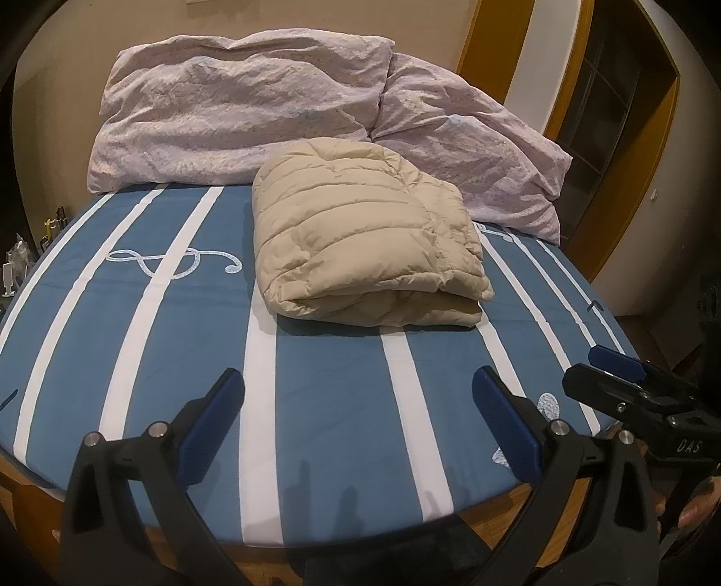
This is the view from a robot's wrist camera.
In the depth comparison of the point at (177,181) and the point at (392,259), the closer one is the point at (392,259).
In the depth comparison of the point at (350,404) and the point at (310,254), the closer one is the point at (350,404).
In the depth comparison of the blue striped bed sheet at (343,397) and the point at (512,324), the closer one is the blue striped bed sheet at (343,397).
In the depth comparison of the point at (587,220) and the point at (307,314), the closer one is the point at (307,314).
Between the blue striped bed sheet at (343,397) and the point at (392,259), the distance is 13 cm.
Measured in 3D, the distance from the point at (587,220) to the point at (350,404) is 188 cm.
